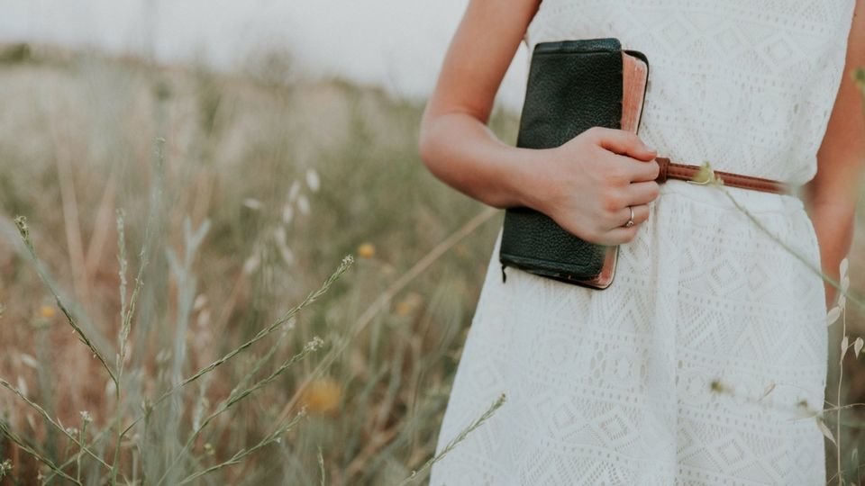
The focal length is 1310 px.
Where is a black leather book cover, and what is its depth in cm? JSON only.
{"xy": [550, 124], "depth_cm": 119.5}
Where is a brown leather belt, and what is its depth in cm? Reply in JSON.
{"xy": [723, 176], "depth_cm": 117.4}
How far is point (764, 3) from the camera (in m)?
1.19
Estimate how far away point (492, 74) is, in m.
1.28
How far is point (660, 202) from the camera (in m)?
1.17
